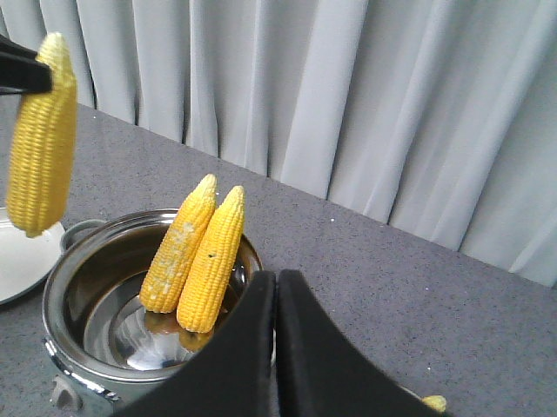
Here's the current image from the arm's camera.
Question: How far does the bright yellow husked cob near x=167, y=274 extend at its longest?
(1) 0.178 metres (2) 0.336 metres
Answer: 1

Question: Before I go further, how long is the yellow corn cob near x=41, y=161?
(1) 0.151 metres (2) 0.085 metres
Answer: 1

Question: Where along the depth axis is the yellow corn cob near x=41, y=161, counting from the camera?
(1) 0.660 metres (2) 0.303 metres (3) 1.439 metres
Answer: 2

Question: Range to the bright yellow husked cob near x=167, y=274?
(1) 1.535 metres (2) 0.518 metres (3) 0.892 metres
Answer: 2

Question: Can you estimate how wide the bright yellow husked cob near x=167, y=274 actually is?
(1) 0.006 metres (2) 0.012 metres (3) 0.044 metres (4) 0.023 metres
Answer: 3

